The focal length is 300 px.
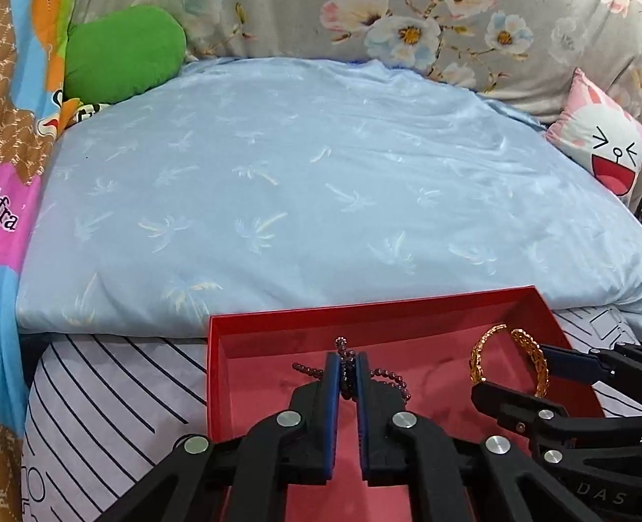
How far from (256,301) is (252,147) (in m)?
0.216

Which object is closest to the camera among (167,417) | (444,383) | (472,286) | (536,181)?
(167,417)

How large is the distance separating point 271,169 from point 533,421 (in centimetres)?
29.4

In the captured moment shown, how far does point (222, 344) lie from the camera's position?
173 millimetres

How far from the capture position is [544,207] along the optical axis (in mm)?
343

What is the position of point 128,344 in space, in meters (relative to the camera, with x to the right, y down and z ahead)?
(-0.144, 0.058, 0.184)

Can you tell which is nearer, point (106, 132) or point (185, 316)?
point (185, 316)

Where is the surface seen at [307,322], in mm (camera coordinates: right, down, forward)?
(-8, 36, 174)

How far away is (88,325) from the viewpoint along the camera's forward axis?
161 millimetres

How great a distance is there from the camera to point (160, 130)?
35.9cm

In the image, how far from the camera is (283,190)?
0.271 m

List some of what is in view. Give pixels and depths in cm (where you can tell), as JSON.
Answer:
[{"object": "gold bangle", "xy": [511, 361]}, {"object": "pink cartoon cushion", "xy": [602, 145]}, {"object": "dark bead chain", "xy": [346, 380]}, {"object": "red box", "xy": [371, 314], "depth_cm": 18.0}, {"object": "pale blue pillow", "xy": [297, 184], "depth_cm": 27.9}]

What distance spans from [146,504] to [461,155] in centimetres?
48.7

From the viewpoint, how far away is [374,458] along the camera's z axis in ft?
0.201

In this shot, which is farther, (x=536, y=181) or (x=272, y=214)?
(x=536, y=181)

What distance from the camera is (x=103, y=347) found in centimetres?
17.9

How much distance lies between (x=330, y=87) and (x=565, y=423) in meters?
0.669

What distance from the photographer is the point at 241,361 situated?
7.34 inches
